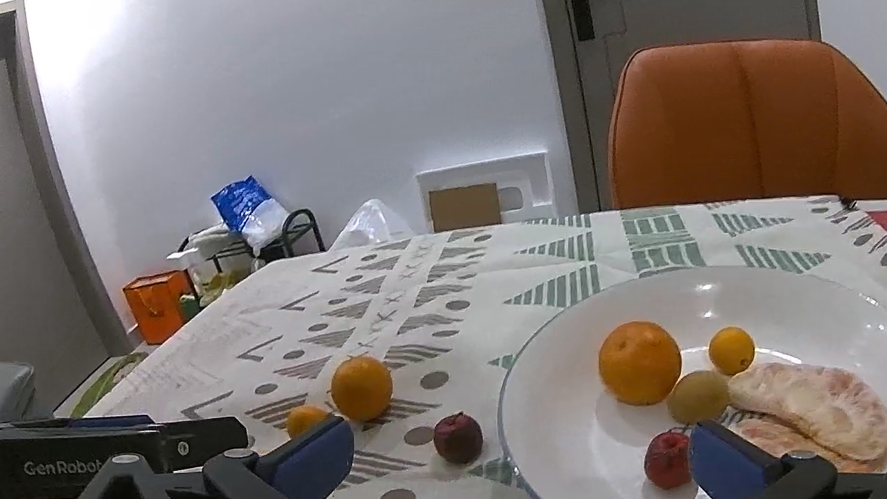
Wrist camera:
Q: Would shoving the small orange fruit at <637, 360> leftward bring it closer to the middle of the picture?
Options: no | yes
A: yes
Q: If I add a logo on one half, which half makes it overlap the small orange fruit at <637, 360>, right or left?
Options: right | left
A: right
